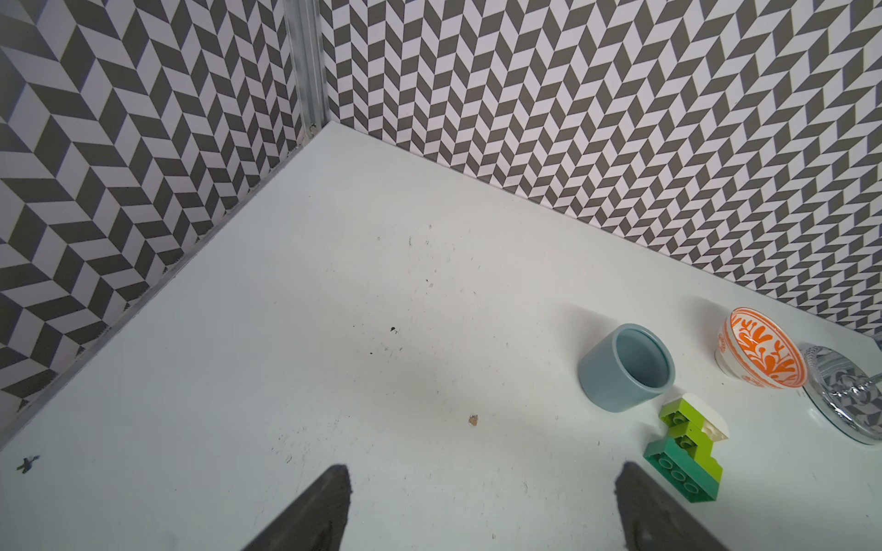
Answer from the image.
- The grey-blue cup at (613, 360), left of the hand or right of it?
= right
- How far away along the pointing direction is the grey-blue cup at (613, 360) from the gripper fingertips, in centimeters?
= 19.7
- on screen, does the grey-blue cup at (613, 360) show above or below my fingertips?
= above
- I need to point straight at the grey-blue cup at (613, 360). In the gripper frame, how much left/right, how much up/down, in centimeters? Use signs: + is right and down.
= [15.2, 11.3]
